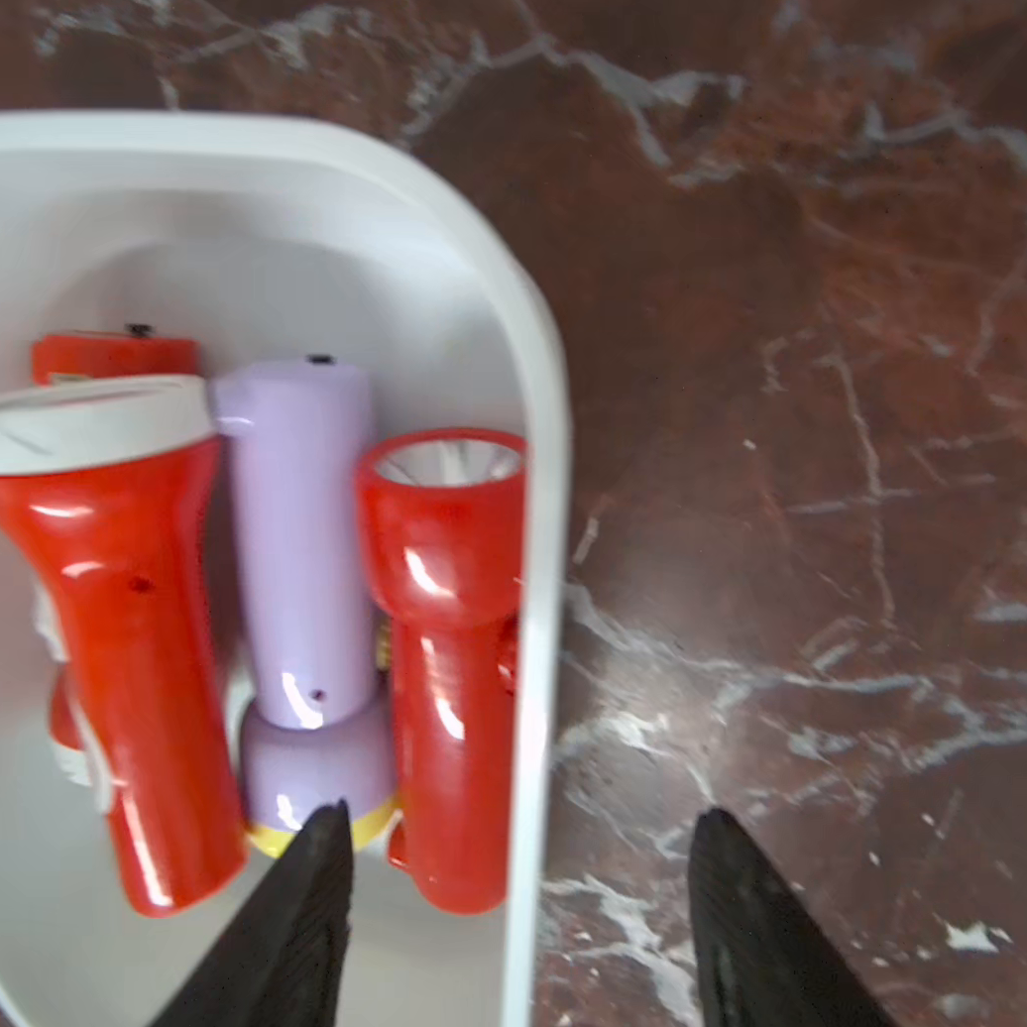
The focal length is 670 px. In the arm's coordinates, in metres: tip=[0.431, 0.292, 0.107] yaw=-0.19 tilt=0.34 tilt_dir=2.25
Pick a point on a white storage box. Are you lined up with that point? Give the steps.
White storage box: at (275, 238)
Spot straight below the gripper: (560, 713)
Offset right in the image ≈ -0.092 m
Offset up in the image ≈ 0.080 m
Image right, in the arm's axes = (cos(yaw), sin(yaw)) = (cos(-0.19), sin(-0.19)) = (0.982, -0.189)
Image up, in the arm's axes = (-sin(yaw), cos(yaw)) = (0.189, 0.982)
Move = offset right · image right + offset up · image up = -0.092 · (0.982, -0.189) + 0.080 · (0.189, 0.982) = (-0.075, 0.096) m
Goal = tip + move = (0.431, 0.292) + (-0.075, 0.096) = (0.356, 0.388) m
Length of the move = √((-0.075)² + 0.096²) = 0.122 m
Lined up (within 0.02 m)? 0.122 ≥ 0.02, so no
